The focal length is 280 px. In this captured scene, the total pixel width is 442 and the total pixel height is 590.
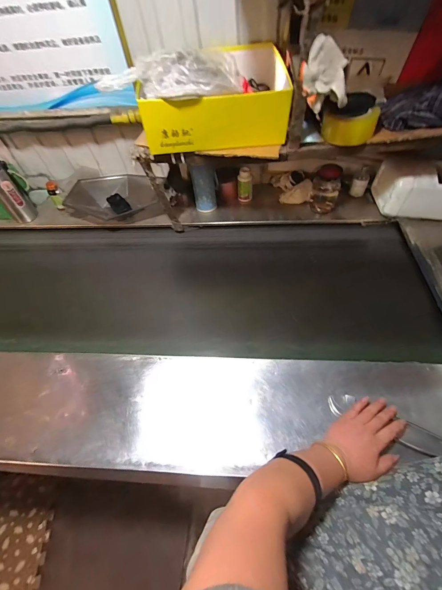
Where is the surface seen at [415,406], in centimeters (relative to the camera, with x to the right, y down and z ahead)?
(38.4, 22.1, 55.6)

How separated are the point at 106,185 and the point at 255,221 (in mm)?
569

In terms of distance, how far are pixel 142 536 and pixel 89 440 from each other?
805mm

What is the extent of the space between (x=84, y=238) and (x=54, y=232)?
6.24 inches

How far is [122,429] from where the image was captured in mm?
558

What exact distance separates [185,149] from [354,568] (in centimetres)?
81.1

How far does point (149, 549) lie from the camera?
3.395 feet

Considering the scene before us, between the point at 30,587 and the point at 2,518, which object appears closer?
the point at 30,587

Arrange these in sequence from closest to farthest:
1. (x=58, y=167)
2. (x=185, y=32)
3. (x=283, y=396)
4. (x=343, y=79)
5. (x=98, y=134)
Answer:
(x=343, y=79)
(x=283, y=396)
(x=185, y=32)
(x=98, y=134)
(x=58, y=167)

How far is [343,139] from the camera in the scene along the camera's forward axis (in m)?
0.652

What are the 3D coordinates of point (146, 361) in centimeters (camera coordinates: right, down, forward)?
(-16.7, 14.9, 63.2)

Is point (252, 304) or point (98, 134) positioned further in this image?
point (98, 134)

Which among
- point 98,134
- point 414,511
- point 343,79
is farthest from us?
point 98,134

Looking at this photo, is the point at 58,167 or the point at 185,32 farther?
the point at 58,167

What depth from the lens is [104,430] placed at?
559 mm

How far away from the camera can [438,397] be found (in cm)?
55.3

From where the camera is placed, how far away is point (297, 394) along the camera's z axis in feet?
1.936

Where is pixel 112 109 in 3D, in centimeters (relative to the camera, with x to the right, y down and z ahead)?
(-32.6, -55.7, 84.3)

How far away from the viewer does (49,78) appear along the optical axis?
2.652 feet

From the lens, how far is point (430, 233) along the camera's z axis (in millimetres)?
814

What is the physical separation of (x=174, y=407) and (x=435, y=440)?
504mm

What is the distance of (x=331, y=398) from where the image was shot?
571 millimetres

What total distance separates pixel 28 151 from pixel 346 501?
135.7 cm
